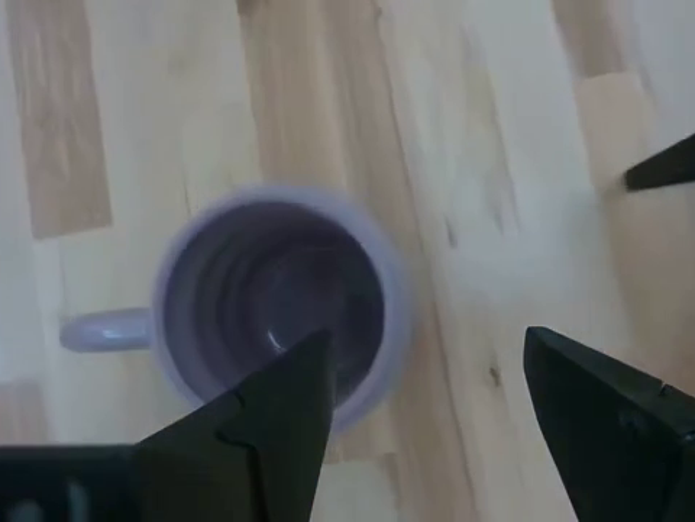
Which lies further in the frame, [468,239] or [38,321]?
[38,321]

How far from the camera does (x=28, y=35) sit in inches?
11.39

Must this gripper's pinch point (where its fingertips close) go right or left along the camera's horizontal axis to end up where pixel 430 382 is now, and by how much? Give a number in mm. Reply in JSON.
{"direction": "right", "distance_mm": 24}

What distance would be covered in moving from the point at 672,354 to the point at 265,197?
0.721 feet

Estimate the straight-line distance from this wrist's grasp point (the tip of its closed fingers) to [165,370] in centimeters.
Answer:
8.8

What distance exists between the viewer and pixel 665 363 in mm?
229

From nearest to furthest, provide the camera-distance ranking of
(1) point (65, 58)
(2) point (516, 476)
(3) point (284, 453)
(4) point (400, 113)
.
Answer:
1. (3) point (284, 453)
2. (2) point (516, 476)
3. (4) point (400, 113)
4. (1) point (65, 58)

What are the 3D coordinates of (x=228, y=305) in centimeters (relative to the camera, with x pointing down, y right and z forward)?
(1.7, -4.7, 19.0)

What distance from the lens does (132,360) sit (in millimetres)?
263

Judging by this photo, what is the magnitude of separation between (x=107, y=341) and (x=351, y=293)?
0.369ft

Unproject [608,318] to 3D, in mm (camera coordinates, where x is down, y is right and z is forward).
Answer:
(30, 137, 235)

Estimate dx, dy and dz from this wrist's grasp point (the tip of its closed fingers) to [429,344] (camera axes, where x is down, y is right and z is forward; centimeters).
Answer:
(2.5, 2.4, 13.7)

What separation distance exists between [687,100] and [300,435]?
0.907 ft

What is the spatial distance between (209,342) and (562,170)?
0.644 feet

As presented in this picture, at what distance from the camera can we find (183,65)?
0.28 m

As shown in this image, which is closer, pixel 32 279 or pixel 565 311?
pixel 565 311

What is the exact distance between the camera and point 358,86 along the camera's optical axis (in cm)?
26.3

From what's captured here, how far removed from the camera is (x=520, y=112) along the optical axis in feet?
0.82

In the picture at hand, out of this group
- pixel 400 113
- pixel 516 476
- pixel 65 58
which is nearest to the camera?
pixel 516 476

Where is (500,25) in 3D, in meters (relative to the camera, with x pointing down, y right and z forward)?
(-0.131, 0.085, 0.256)

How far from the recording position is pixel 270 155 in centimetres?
26.5

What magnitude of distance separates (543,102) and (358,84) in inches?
4.03

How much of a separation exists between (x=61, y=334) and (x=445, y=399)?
0.693 ft

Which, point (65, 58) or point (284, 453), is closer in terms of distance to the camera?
point (284, 453)

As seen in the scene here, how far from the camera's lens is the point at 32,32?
28.9 centimetres

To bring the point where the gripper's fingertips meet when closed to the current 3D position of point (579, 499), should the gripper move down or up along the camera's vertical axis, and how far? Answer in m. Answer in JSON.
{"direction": "down", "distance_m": 0.023}

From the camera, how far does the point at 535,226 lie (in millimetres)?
244
